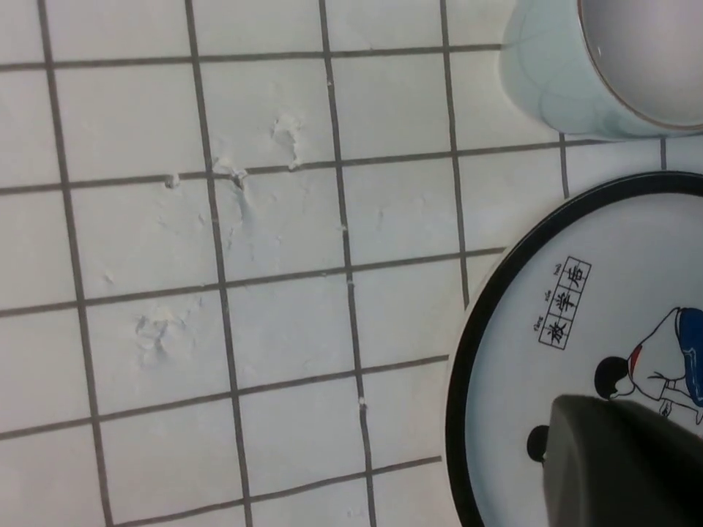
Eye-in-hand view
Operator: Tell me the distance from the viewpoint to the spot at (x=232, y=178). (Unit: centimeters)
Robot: Around 23.7 cm
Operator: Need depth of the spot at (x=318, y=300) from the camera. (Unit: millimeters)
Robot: Around 247 mm
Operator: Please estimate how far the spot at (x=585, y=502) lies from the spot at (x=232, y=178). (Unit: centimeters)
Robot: Around 17.7 cm
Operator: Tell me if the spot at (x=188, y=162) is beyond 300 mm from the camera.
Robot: No
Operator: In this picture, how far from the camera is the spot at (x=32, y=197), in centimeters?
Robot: Around 22.1 cm
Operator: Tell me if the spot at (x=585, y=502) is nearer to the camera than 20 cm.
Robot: Yes
